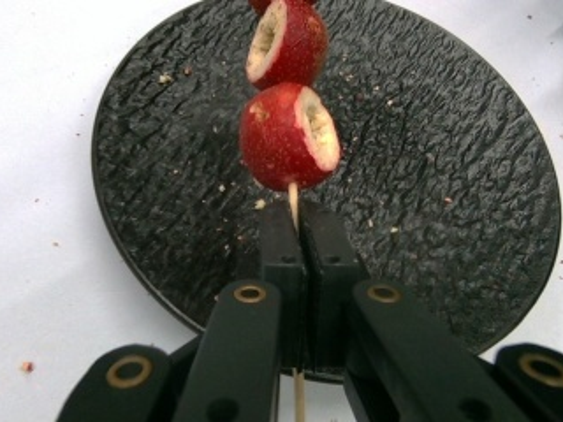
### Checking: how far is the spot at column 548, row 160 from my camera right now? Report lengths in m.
0.188 metres

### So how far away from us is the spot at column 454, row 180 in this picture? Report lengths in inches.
7.4 inches

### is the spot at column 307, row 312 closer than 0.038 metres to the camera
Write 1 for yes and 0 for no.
0

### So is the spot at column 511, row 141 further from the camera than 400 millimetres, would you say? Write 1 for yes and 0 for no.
0

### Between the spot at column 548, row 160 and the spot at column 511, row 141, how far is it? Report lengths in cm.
1.8 centimetres

